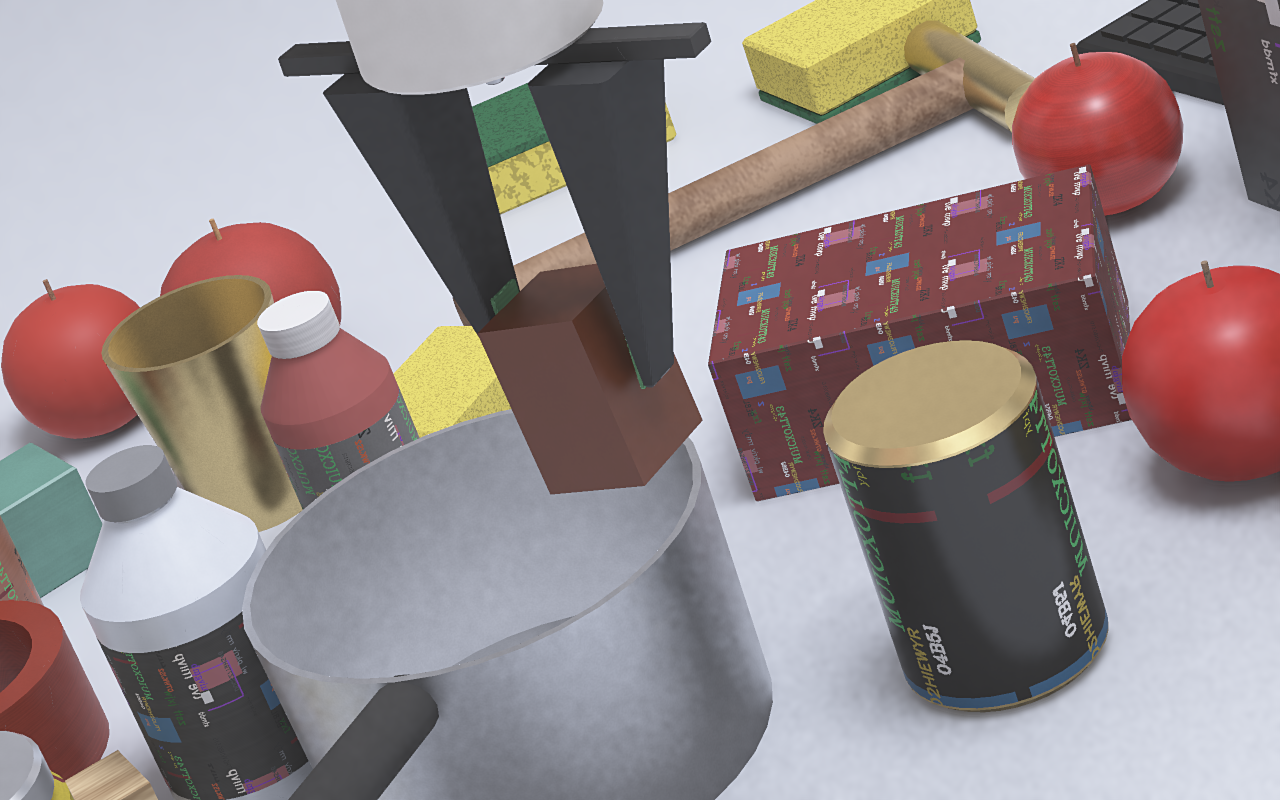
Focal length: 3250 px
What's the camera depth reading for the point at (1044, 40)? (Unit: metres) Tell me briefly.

I'd estimate 1.58 m.

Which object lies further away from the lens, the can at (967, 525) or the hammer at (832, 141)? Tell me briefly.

Probably the hammer.

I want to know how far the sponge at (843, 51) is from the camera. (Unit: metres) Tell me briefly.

It's roughly 1.56 m from the lens.

